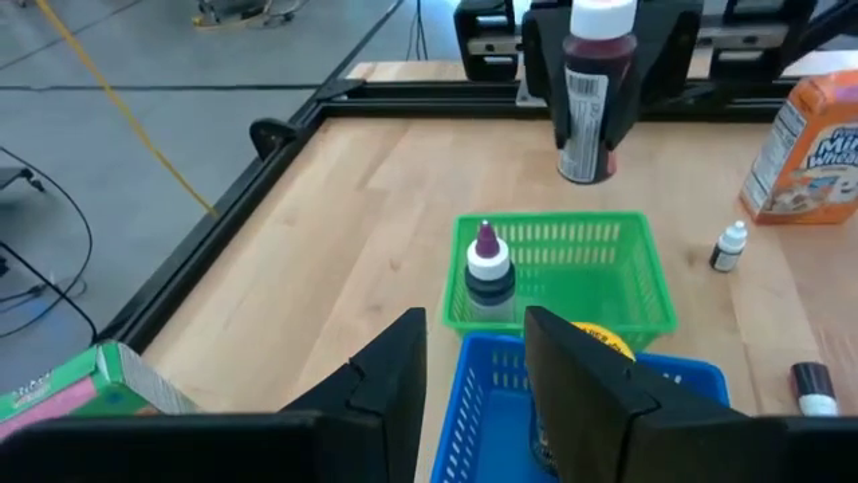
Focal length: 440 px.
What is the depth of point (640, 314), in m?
0.316
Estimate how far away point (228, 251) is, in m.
0.466
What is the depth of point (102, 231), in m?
1.951
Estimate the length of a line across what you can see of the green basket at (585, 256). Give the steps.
True size ≈ 14.8 cm
Edges: (450, 263), (665, 284)
Size in the image = √((665 - 450)² + (284 - 263)²) = 216 px
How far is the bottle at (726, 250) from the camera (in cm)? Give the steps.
True size ≈ 4.3 cm
Edges: (718, 269), (740, 222)
Size in the image = √((740 - 718)² + (269 - 222)²) = 52 px
Distance = focal length × true size / size in the image = 440 × 4.3 / 52 = 36.4 cm
